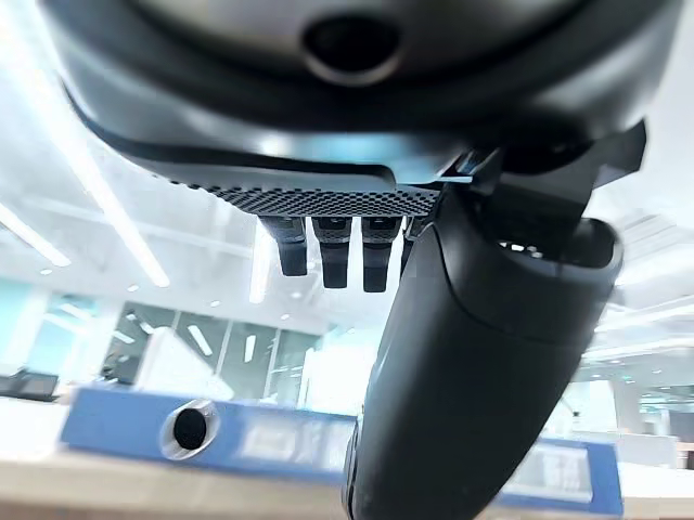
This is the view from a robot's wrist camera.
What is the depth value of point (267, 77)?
About 4.8 centimetres

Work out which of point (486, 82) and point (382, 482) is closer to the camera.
Point (486, 82)

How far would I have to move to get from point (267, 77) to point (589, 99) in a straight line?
About 4.7 centimetres

